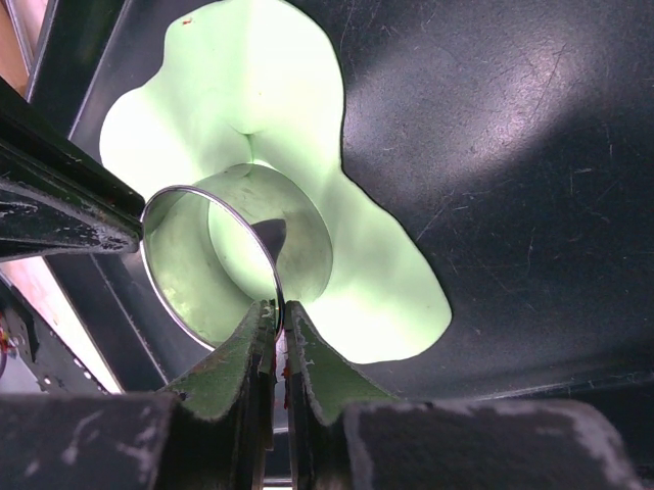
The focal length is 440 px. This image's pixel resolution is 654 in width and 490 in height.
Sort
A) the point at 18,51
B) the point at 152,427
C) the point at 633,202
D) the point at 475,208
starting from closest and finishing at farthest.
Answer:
the point at 152,427 < the point at 633,202 < the point at 475,208 < the point at 18,51

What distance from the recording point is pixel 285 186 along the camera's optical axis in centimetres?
16.5

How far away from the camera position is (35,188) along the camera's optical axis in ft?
0.411

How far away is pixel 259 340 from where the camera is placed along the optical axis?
10.6 cm

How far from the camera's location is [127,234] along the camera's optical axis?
15.2 cm

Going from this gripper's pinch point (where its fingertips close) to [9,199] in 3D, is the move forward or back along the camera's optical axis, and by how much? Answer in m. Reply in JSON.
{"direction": "back", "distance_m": 0.021}

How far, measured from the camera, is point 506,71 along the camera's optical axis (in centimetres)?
11.8

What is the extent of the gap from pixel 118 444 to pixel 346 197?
0.132m

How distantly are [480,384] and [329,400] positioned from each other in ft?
0.327

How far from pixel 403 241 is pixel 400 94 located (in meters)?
0.047

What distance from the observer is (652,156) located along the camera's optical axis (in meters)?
0.107

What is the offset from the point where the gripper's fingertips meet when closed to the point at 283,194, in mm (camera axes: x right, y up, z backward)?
(0, 40, -13)

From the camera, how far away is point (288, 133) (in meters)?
0.161

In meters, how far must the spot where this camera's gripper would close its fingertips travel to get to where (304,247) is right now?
0.024

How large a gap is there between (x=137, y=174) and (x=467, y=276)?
173 mm

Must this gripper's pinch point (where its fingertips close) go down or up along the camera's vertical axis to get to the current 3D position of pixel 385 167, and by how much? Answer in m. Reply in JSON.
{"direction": "up", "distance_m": 0.047}

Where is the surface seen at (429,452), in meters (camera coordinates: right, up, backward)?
(0.007, -0.015, -0.033)

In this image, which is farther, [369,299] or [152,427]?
[369,299]

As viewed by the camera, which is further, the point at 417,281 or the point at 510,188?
the point at 417,281

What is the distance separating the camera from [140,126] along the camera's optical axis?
210 millimetres

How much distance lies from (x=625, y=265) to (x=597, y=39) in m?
0.056

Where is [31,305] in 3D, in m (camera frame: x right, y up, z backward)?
(-0.306, -0.063, -0.430)

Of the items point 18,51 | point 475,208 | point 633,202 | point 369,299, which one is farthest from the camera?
point 18,51

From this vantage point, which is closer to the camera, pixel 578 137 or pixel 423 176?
pixel 578 137

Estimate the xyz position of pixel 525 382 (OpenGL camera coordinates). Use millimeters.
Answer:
(63, -43, -144)

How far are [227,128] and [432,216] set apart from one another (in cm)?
8.9

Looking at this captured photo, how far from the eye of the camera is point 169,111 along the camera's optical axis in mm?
193
